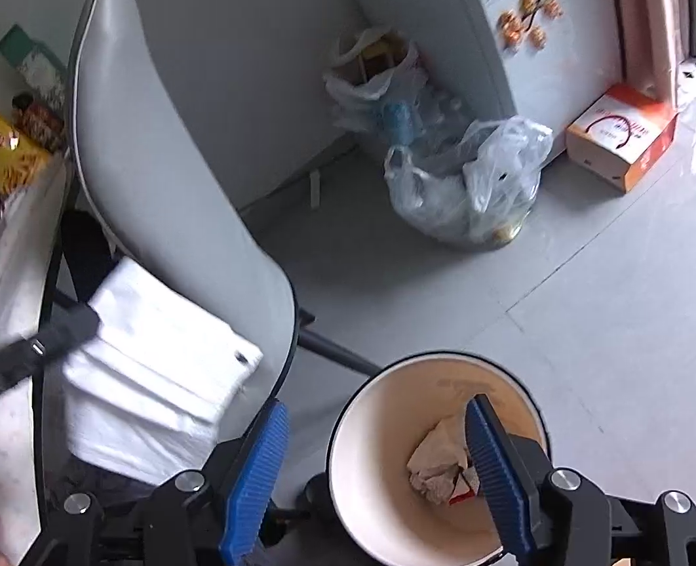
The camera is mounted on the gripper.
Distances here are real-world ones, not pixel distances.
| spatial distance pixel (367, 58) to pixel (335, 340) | 726 mm. |
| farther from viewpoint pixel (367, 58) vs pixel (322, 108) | Pixel (322, 108). |
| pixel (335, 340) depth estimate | 985 mm. |
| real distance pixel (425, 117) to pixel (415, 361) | 660 mm. |
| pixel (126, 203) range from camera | 308 mm. |
